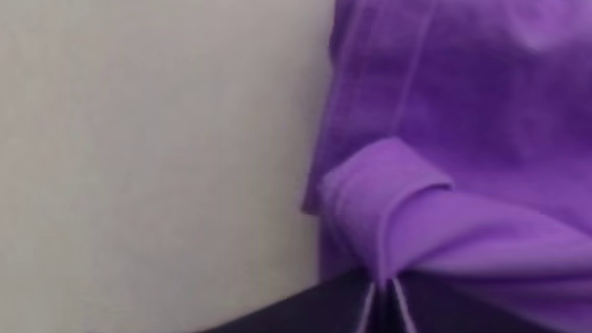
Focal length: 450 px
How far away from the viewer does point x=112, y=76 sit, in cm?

Its depth is about 18.3cm.

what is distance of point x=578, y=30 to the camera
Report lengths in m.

That's 0.113m.

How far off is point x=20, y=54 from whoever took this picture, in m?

Approximately 0.191m.

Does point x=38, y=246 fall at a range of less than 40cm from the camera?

Yes.

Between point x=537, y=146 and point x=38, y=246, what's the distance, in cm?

Just about 23.4cm.

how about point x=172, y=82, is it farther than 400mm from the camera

No.

